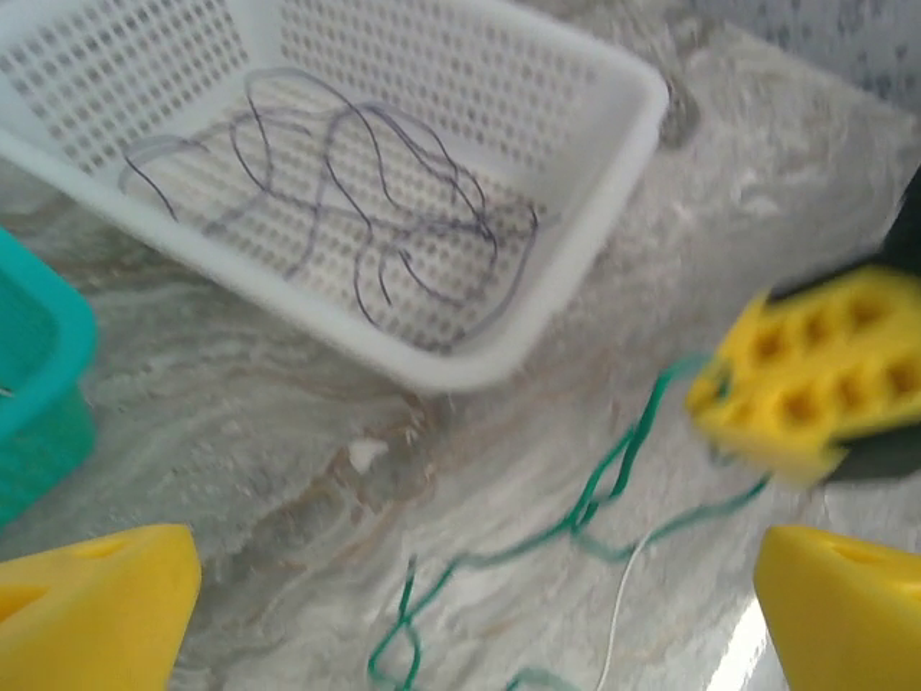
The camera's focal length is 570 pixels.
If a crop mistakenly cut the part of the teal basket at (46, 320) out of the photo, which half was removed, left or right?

Left.

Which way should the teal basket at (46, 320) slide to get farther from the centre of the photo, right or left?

Left.

